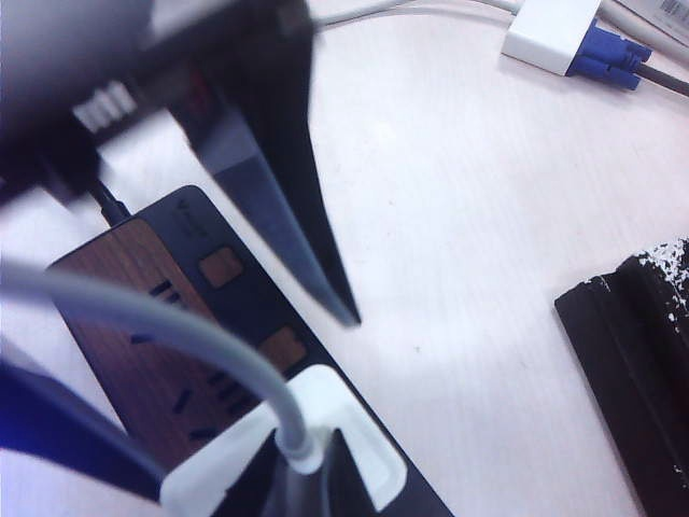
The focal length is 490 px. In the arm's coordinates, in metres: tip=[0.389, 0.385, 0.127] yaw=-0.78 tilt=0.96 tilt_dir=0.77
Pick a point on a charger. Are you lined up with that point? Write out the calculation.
Charger: pixel (324, 442)
Going straight down, the gripper lands at: (304, 447)
Gap right in the image ≈ 0.004 m
Gap up in the image ≈ 0.001 m
Image right, in the arm's axes = (cos(yaw), sin(yaw)) = (cos(-0.78), sin(-0.78)) = (0.711, -0.703)
Image up, in the arm's axes = (-sin(yaw), cos(yaw)) = (0.703, 0.711)
Move = gap right · image right + gap up · image up = 0.004 · (0.711, -0.703) + 0.001 · (0.703, 0.711) = (0.004, -0.002) m
Goal = tip + move = (0.389, 0.385) + (0.004, -0.002) = (0.393, 0.383) m
Length of the move = √(0.004² + (-0.002)²) = 0.004 m
Lined up (within 0.02 m)? 0.004 < 0.02, so yes
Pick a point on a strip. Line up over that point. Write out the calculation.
Strip: pixel (162, 371)
Going straight down, the gripper lands at: (304, 447)
Gap right in the image ≈ -0.054 m
Gap up in the image ≈ 0.025 m
Image right, in the arm's axes = (cos(yaw), sin(yaw)) = (cos(-0.78), sin(-0.78)) = (0.711, -0.703)
Image up, in the arm's axes = (-sin(yaw), cos(yaw)) = (0.703, 0.711)
Move = gap right · image right + gap up · image up = -0.054 · (0.711, -0.703) + 0.025 · (0.703, 0.711) = (-0.021, 0.056) m
Goal = tip + move = (0.389, 0.385) + (-0.021, 0.056) = (0.368, 0.441) m
Length of the move = √((-0.021)² + 0.056²) = 0.060 m
Lined up before the move (within 0.02 m)? 0.060 ≥ 0.02, so no
